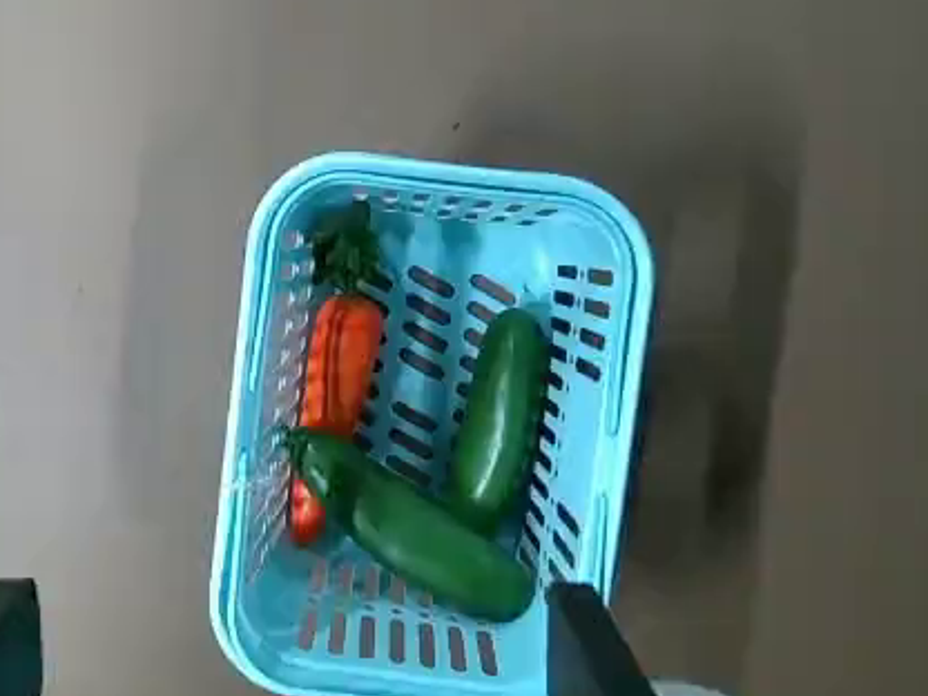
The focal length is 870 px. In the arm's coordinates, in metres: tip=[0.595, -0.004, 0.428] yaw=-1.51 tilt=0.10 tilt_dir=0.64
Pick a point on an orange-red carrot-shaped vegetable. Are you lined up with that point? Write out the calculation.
Orange-red carrot-shaped vegetable: pixel (340, 364)
Going straight down, the gripper lands at: (369, 353)
Offset right in the picture ≈ -0.018 m
Offset up in the picture ≈ -0.006 m
Picture right, in the arm's axes = (cos(yaw), sin(yaw)) = (cos(-1.51), sin(-1.51)) = (0.061, -0.998)
Picture up, in the arm's axes = (-sin(yaw), cos(yaw)) = (0.998, 0.061)
Move = offset right × picture right + offset up × picture up = -0.018 × (0.061, -0.998) + (-0.006) × (0.998, 0.061) = (-0.007, 0.018) m
Target = tip + move = (0.595, -0.004) + (-0.007, 0.018) = (0.588, 0.014) m
Length of the move = √((-0.007)² + 0.018²) = 0.019 m
Lined up (within 0.02 m)? 0.019 < 0.02, so yes
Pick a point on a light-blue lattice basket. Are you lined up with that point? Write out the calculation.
Light-blue lattice basket: pixel (264, 487)
Going straight down, the gripper lands at: (369, 353)
Offset right in the picture ≈ -0.058 m
Offset up in the picture ≈ -0.069 m
Picture right, in the arm's axes = (cos(yaw), sin(yaw)) = (cos(-1.51), sin(-1.51)) = (0.061, -0.998)
Picture up, in the arm's axes = (-sin(yaw), cos(yaw)) = (0.998, 0.061)
Move = offset right × picture right + offset up × picture up = -0.058 × (0.061, -0.998) + (-0.069) × (0.998, 0.061) = (-0.072, 0.054) m
Target = tip + move = (0.595, -0.004) + (-0.072, 0.054) = (0.523, 0.050) m
Length of the move = √((-0.072)² + 0.054²) = 0.090 m
Lined up (within 0.02 m)? 0.090 ≥ 0.02, so no
